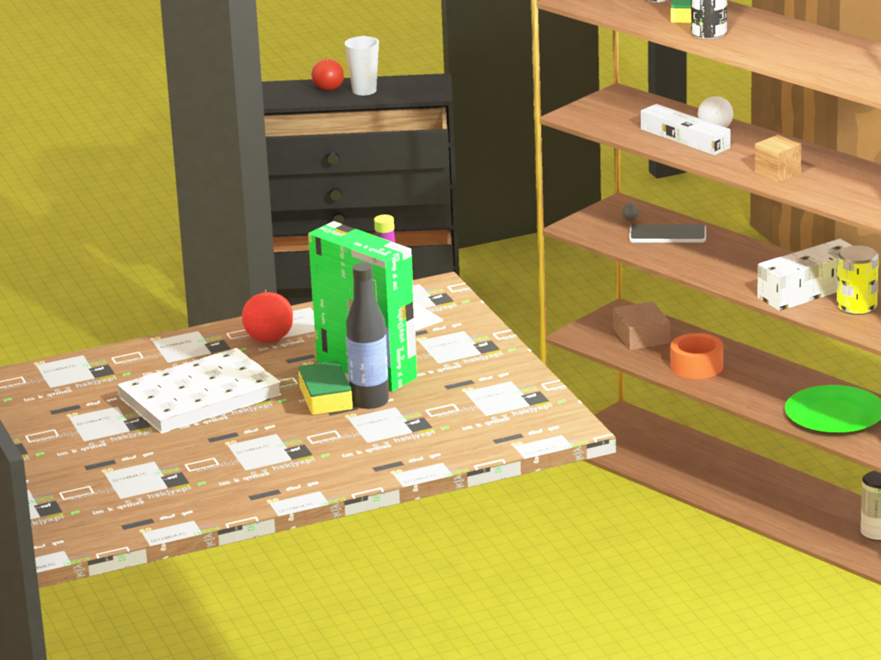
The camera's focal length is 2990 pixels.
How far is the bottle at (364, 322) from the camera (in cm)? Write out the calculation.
Real span ≈ 23.9 cm
Opposite edges: (361, 262), (370, 409)
Apparent span = √((370 − 361)² + (409 − 262)²) = 147 px
Depth = focal length × real span / apparent span = 2990 × 23.9 / 147 = 486.1 cm
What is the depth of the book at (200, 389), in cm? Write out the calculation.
Real span ≈ 21.8 cm
Opposite edges: (134, 410), (264, 370)
Apparent span = √((264 − 134)² + (410 − 370)²) = 136 px
Depth = focal length × real span / apparent span = 2990 × 21.8 / 136 = 479.3 cm
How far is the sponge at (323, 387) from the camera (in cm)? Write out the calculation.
Real span ≈ 7.5 cm
Opposite edges: (302, 391), (349, 384)
Apparent span = √((349 − 302)² + (391 − 384)²) = 48 px
Depth = focal length × real span / apparent span = 2990 × 7.5 / 48 = 467.2 cm
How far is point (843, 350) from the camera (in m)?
6.434
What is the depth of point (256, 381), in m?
4.682
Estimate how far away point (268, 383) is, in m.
4.676
